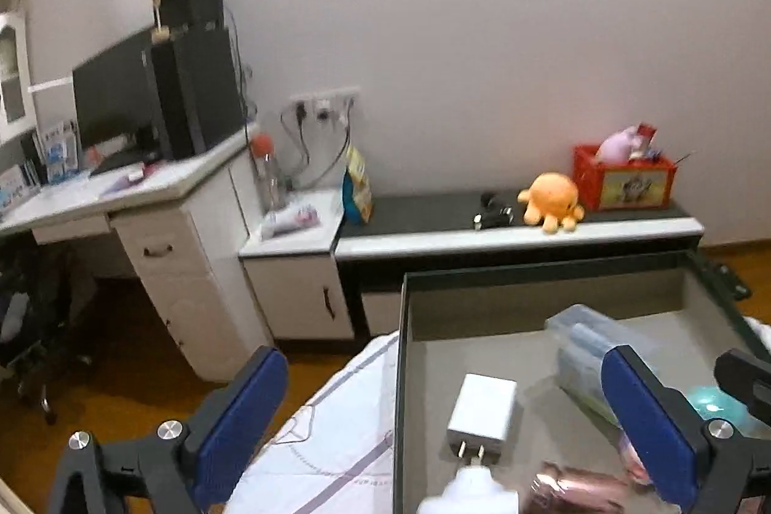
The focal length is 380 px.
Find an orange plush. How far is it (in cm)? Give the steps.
Pixel: (553, 200)
Edges: (524, 211), (579, 196)
Size in pixels = √((579 − 524)² + (211 − 196)²) = 57 px
Actual size ≈ 17.2 cm
Depth = focal length × actual size ÷ size in pixels = 380 × 17.2 ÷ 57 = 114.7 cm
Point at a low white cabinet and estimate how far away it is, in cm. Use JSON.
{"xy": [512, 234], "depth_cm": 106.4}
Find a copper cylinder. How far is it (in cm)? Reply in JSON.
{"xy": [576, 501], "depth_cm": 15.6}
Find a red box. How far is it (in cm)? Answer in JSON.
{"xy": [625, 179], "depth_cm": 111.3}
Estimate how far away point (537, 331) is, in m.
0.328
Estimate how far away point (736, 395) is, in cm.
10.1
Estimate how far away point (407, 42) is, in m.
1.081
